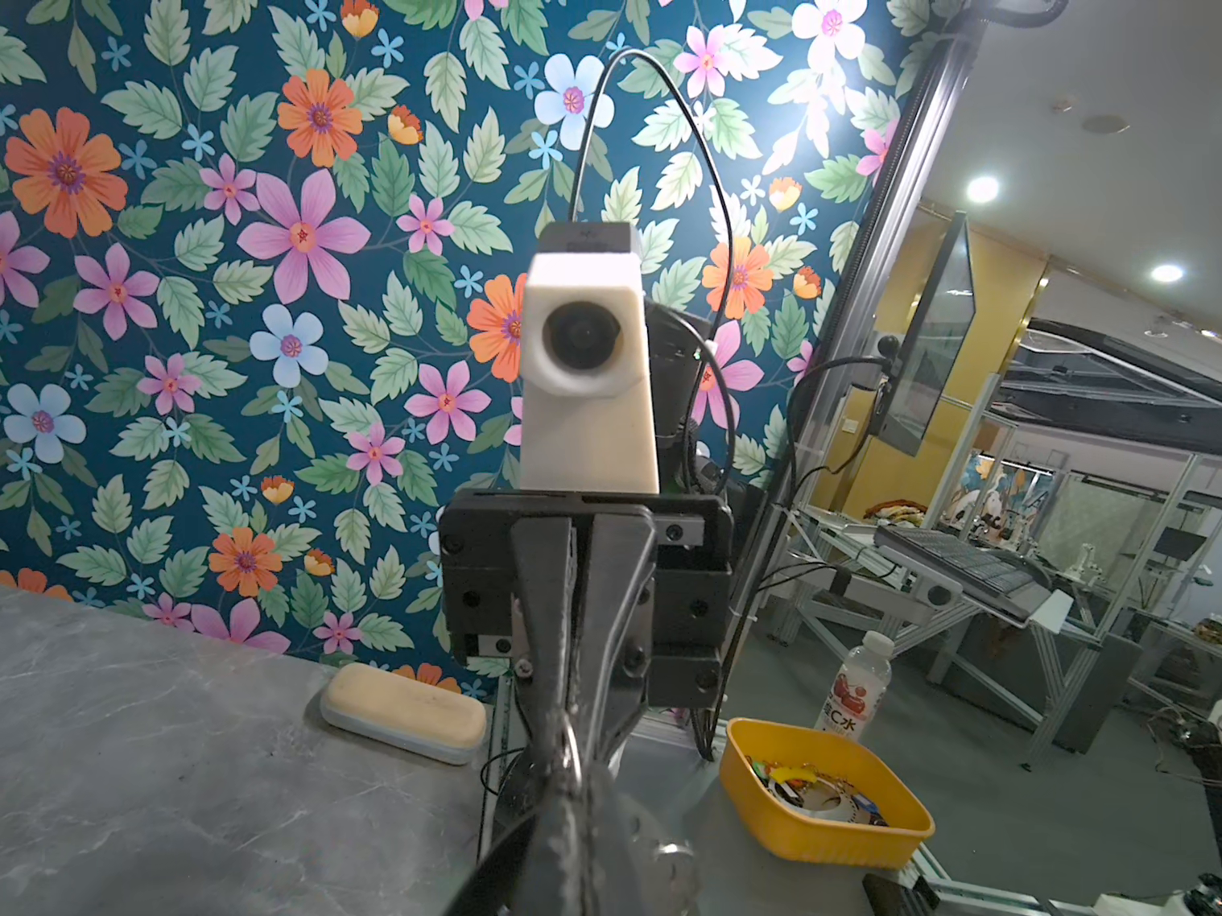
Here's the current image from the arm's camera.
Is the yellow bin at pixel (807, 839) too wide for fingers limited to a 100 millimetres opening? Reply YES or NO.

YES.

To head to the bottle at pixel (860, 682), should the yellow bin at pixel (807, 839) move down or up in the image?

Up.

